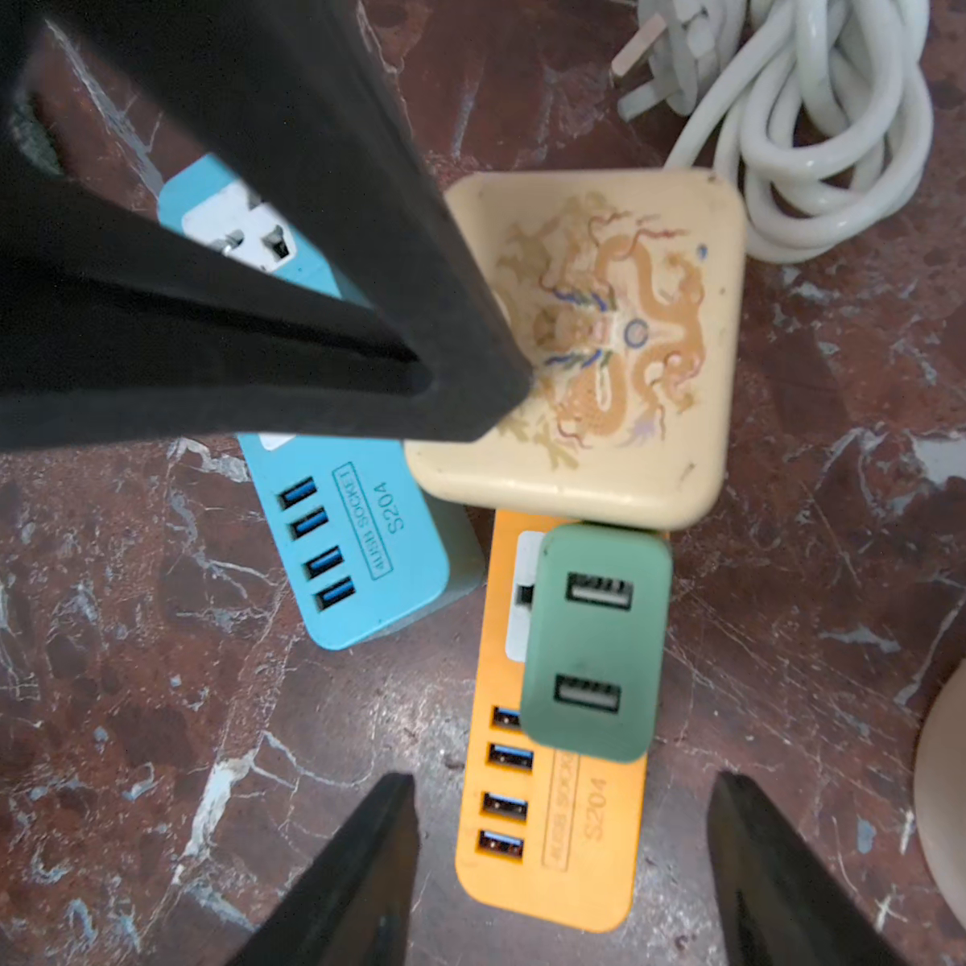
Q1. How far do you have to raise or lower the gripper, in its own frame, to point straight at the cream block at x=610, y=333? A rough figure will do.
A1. up: 3 in

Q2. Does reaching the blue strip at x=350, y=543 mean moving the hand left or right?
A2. left

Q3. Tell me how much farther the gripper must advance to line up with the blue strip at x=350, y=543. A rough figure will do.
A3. 3 in

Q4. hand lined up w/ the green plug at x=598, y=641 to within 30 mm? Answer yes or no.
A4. yes

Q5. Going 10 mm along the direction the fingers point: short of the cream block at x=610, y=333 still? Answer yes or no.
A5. yes

